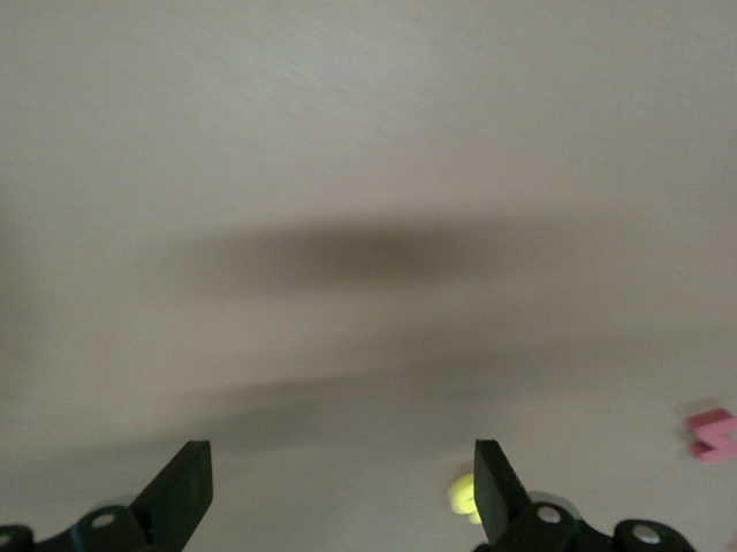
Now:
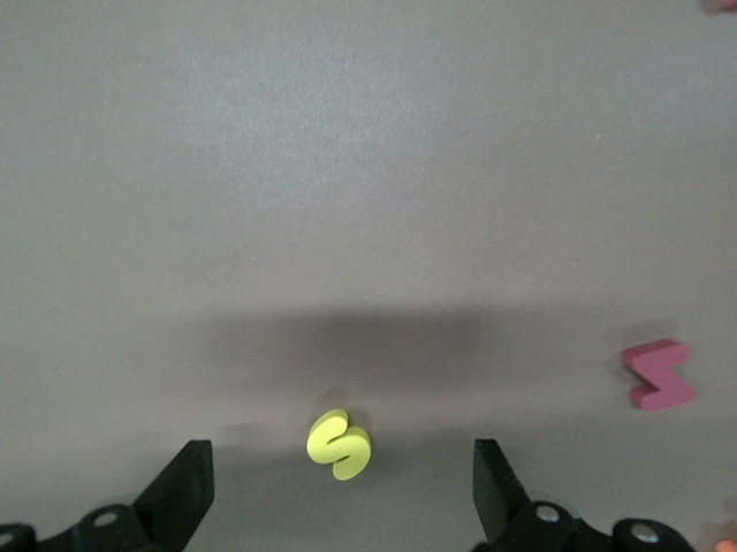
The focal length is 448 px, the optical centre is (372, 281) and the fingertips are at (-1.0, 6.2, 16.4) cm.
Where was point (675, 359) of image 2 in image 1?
[729, 427]
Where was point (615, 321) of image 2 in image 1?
[682, 398]
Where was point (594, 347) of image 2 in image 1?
[662, 414]
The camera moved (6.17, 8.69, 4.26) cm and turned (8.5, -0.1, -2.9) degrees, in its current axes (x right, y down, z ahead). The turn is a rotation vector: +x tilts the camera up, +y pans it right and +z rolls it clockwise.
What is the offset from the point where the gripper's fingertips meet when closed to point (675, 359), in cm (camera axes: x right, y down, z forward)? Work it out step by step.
Same point in image 1: (729, 427)
Lens distortion: small
With the camera's turn undone = (729, 427) rotated by (-8.5, 0.1, 2.9) degrees = (744, 525)
Disparity in y = 525 - 359 = 166 px
Pixels from centre = 525 - 281 = 244 px
Depth = (focal length × move down - pixels from centre × move ahead) / disparity = (448 × 8.69 - 244 × 4.26) / 166 = (3893.12 - 1039.44) / 166 = 2853.68 / 166 = 17.2 cm
Right of the camera ≈ 11.8 cm
Down from the camera ≈ 3.1 cm
Offset = (right, down, depth) - fingertips = (11.8, 3.1, 17.2) - (-1.0, 6.2, 16.4) = (12.8, -3.1, 0.8) cm
If I closed now, would that point be between the fingertips? no
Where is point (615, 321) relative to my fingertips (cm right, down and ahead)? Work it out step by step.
Same point in image 1: (682, 398)
Lens distortion: small
With the camera's turn undone = (682, 398) rotated by (-8.5, 0.1, 2.9) degrees = (692, 489)
Disparity in y = 489 - 321 = 168 px
Pixels from centre = 489 - 281 = 208 px
Depth = (focal length × move down - pixels from centre × move ahead) / disparity = (448 × 8.69 - 208 × 4.26) / 168 = (3893.12 - 886.08) / 168 = 3007.04 / 168 = 17.9 cm
Right of the camera = (x - centre x) × depth / focal length = (615 - 372) × 17.9 / 448 = 9.7 cm
Down from the camera = (y - centre y) × depth / focal length = (321 - 281) × 17.9 / 448 = 1.6 cm
Offset = (right, down, depth) - fingertips = (9.7, 1.6, 17.9) - (-1.0, 6.2, 16.4) = (10.7, -4.6, 1.5) cm
If I closed now, would that point be between the fingertips? no
